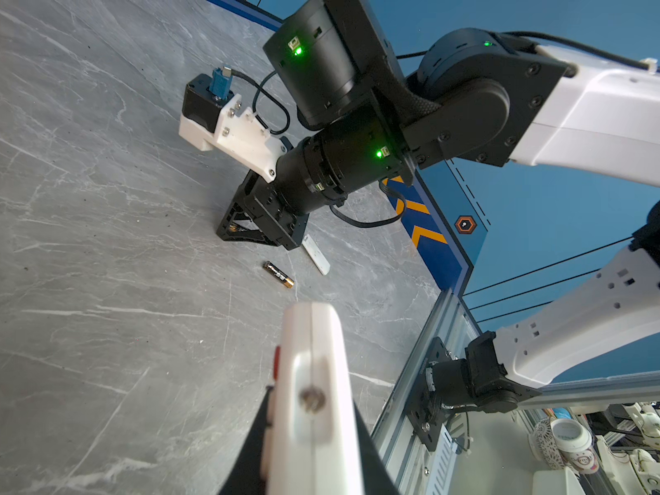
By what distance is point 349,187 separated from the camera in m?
0.235

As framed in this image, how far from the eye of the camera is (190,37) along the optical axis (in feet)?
1.357

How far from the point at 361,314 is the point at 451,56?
0.337 m

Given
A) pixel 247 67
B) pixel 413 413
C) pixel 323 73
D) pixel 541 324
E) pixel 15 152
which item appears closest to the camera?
pixel 323 73

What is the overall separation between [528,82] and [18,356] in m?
0.353

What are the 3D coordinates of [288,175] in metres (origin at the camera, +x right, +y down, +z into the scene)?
(-0.038, -0.060, 0.243)

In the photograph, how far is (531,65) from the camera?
16.7cm

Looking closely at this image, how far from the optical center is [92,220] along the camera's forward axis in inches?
8.73

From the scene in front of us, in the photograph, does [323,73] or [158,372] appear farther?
[158,372]

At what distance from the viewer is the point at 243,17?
58.3cm

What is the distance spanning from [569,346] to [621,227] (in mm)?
386

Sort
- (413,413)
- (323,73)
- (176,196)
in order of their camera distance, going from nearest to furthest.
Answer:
(323,73), (176,196), (413,413)

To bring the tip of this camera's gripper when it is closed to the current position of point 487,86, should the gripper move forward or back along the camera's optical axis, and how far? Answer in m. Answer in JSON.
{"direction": "forward", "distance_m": 0.072}

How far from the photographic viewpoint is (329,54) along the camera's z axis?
0.173 m

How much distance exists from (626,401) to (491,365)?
445 millimetres

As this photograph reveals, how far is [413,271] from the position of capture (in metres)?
0.644

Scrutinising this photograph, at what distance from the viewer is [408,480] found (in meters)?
0.371

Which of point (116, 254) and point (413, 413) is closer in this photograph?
point (116, 254)

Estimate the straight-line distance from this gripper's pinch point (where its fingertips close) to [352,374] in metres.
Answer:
0.304

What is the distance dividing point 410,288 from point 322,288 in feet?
0.872

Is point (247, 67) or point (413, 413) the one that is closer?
point (413, 413)

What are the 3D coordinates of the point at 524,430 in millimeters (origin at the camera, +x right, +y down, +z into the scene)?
(462, 409, 715)

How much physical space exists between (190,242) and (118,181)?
84mm

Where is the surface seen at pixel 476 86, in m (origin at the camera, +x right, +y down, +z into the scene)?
(0.084, -0.087, 0.167)

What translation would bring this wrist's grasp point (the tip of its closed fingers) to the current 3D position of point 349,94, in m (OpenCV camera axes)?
(0.021, -0.146, 0.093)

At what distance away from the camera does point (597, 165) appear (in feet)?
0.661

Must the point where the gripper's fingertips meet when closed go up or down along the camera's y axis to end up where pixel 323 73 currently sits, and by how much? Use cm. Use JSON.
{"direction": "up", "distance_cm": 15.4}
